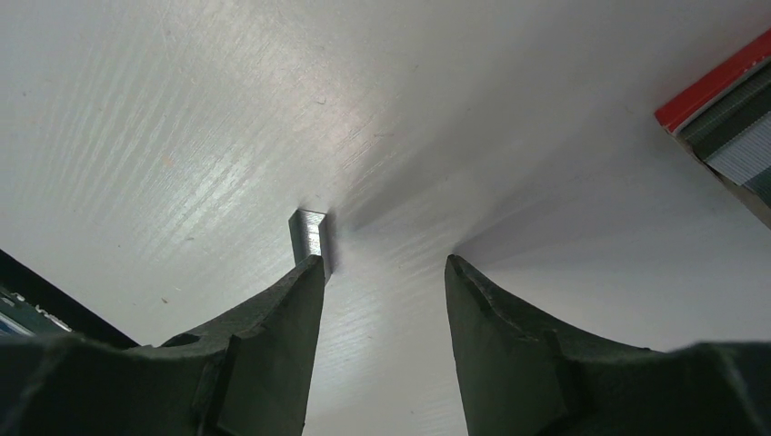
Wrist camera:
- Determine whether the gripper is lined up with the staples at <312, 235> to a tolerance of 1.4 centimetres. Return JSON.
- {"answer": false}
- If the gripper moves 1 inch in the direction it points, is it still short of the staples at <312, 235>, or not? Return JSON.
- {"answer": false}
